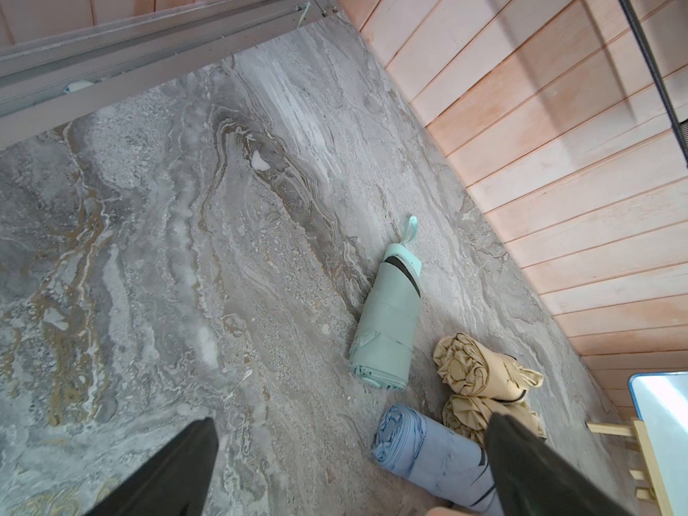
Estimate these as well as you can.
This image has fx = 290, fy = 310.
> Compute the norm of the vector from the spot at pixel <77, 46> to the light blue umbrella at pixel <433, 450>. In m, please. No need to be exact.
0.45 metres
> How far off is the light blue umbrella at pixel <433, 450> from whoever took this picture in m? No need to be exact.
0.27 metres
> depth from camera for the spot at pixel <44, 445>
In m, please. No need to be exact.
0.18 metres
